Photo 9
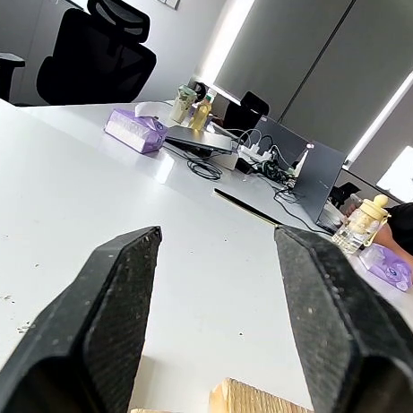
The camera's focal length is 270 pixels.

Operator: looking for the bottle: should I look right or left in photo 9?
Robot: right
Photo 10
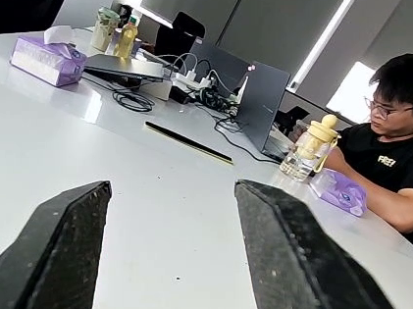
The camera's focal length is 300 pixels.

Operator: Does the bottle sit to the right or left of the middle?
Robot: right
